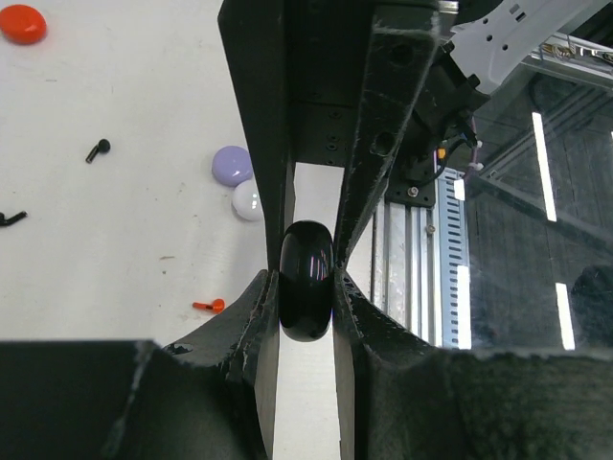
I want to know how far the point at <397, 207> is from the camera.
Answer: It's roughly 0.496 m from the lens.
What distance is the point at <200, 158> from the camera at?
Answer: Close to 0.454 m.
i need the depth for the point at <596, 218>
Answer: The point at <596, 218> sits about 0.569 m away.
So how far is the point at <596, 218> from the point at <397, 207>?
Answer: That's roughly 0.332 m.
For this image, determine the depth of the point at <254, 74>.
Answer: I'd say 0.135 m.
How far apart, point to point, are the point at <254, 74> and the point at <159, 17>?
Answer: Around 0.487 m, point to point.
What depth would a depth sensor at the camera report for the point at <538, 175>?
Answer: Roughly 0.573 m from the viewpoint.
